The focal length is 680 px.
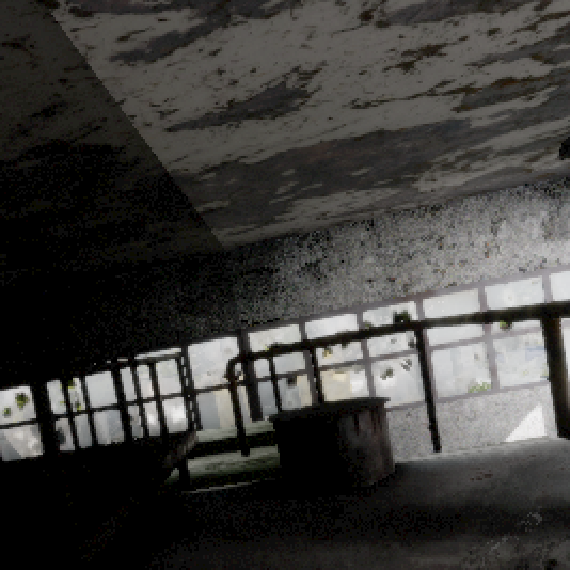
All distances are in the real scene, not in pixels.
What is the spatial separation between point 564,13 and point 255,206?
581cm

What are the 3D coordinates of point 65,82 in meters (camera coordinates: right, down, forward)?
(-1.71, -1.50, 5.41)

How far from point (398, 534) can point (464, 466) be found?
791mm

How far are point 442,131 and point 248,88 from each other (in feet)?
13.2

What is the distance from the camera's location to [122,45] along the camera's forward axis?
511cm

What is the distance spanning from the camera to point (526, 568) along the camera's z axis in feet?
10.9

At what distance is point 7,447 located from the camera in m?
21.6

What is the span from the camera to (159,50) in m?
5.33

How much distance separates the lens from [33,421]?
15.9 metres

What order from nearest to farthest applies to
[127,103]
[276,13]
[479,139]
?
1. [276,13]
2. [127,103]
3. [479,139]

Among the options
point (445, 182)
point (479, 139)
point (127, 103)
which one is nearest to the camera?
point (127, 103)

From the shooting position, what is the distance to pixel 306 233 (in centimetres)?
1625

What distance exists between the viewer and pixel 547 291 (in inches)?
637

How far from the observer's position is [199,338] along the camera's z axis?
16088 mm

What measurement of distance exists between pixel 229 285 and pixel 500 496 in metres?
12.7

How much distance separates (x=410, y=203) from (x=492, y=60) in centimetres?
786

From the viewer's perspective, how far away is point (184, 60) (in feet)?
18.5

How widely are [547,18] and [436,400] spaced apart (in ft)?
34.3

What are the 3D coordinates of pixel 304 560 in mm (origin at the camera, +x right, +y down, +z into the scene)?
(103, 1476, 3500)

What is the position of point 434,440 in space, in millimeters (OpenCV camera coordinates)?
(2255, 2503, 10883)

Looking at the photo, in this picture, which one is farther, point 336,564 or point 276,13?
point 276,13

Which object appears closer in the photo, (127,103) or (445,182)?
(127,103)
